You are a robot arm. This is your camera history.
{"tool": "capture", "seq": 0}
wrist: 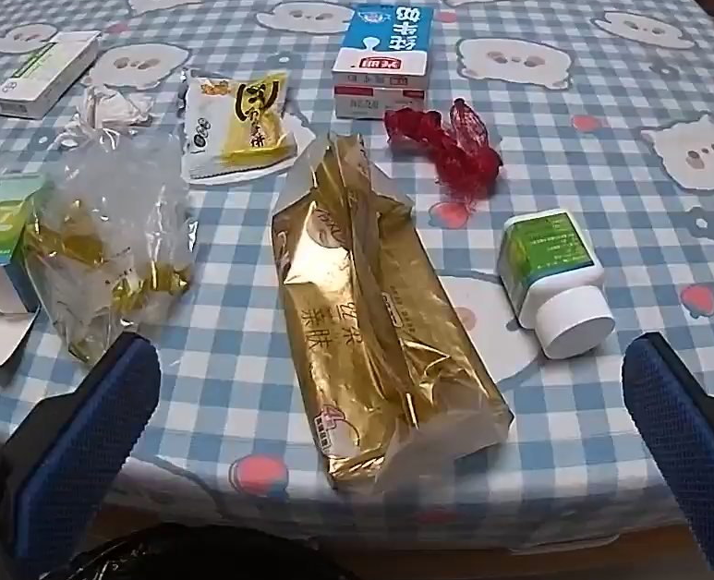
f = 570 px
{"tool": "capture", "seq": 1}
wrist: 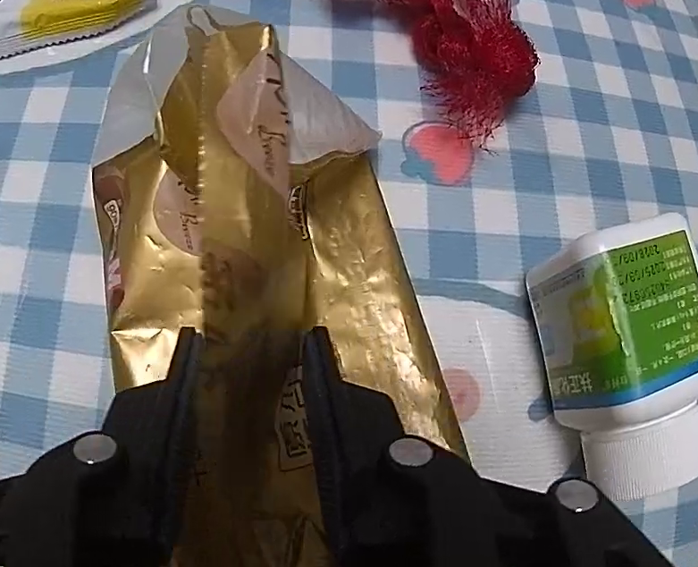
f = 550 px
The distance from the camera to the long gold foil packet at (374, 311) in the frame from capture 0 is 217 mm.
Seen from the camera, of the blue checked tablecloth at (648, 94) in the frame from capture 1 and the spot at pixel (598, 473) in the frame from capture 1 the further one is the blue checked tablecloth at (648, 94) in the frame from capture 1.
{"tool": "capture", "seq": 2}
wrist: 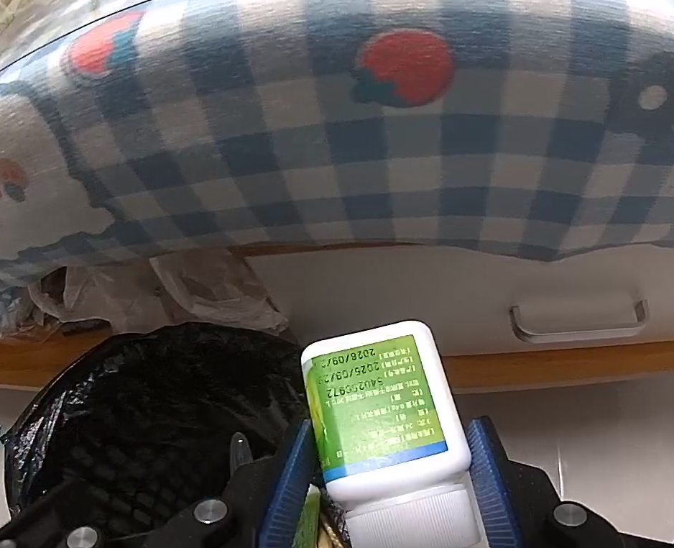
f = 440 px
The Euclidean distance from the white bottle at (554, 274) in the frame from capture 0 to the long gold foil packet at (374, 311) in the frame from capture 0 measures 94 mm.
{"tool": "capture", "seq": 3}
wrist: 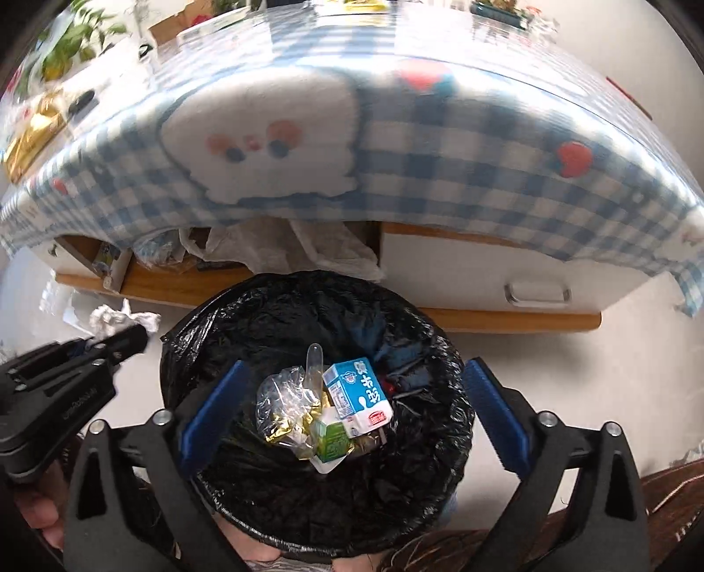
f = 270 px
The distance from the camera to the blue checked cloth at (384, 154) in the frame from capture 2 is 118 mm.
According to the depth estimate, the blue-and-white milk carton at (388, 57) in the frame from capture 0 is 376 mm from the camera.
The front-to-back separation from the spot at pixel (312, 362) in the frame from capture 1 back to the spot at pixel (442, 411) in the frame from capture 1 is 29 mm.
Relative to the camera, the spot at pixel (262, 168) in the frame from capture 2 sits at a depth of 124 mm.
